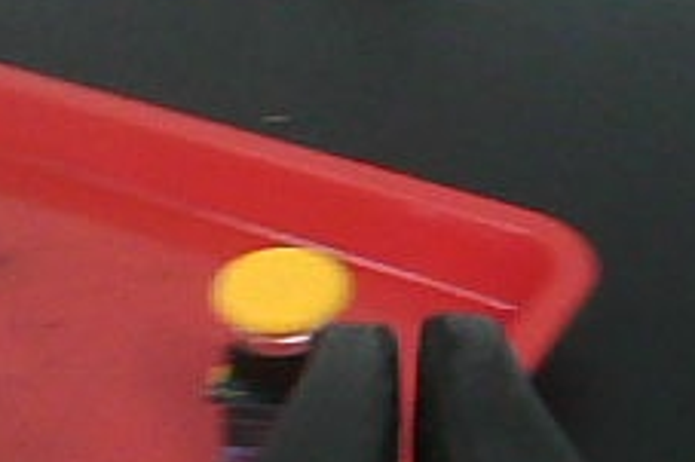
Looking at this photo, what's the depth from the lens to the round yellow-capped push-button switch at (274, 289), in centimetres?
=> 44.6
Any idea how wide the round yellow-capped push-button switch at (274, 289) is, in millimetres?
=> 40
